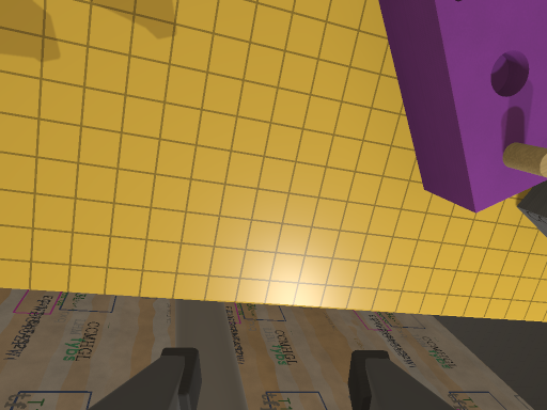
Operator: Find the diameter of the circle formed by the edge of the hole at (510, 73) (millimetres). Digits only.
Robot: 20
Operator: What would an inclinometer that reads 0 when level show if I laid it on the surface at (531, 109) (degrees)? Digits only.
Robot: 0
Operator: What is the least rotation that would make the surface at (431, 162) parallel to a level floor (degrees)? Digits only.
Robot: 90
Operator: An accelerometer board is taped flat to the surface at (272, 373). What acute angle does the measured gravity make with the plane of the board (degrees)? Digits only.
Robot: 0
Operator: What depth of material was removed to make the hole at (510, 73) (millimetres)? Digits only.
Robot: 12
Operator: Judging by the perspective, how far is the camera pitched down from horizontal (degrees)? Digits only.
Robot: 68
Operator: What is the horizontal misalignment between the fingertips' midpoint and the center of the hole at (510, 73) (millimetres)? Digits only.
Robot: 149
